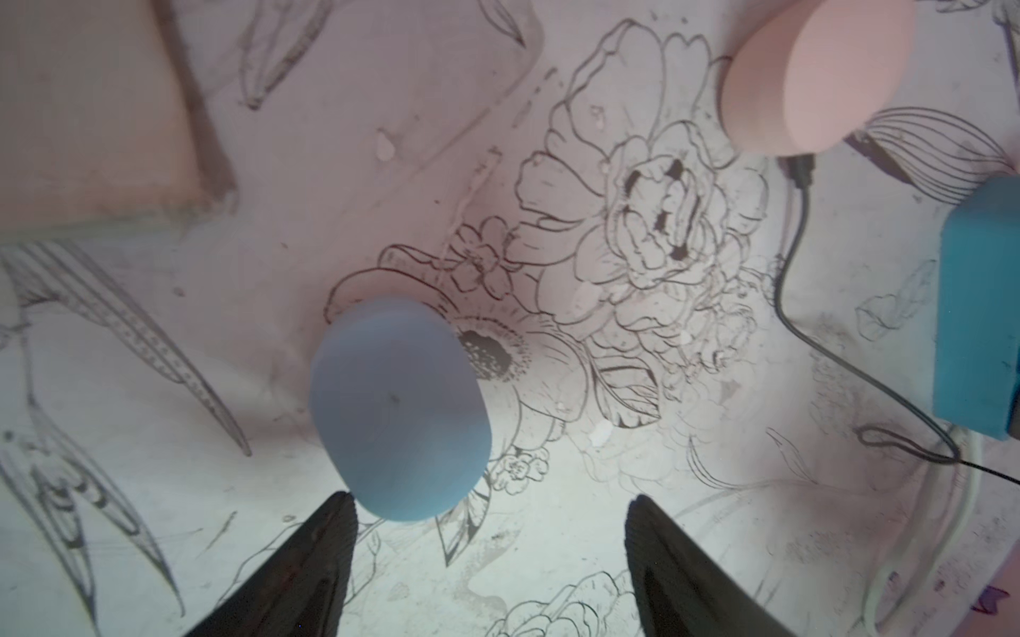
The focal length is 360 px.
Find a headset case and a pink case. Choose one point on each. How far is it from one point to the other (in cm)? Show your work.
Headset case: at (397, 407), depth ≈ 8.7 cm
Pink case: at (816, 78), depth ≈ 10.8 cm
Offset in the image plane ≈ 14.9 cm
Depth offset = 10.8 - 8.7 = 2.1 cm
Straight-line distance = √(offset in the image plane² + depth offset²) = √(14.9² + 2.1²) = 15.0 cm
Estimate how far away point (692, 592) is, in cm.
6.5
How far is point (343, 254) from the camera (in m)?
0.10
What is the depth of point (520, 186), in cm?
11.1
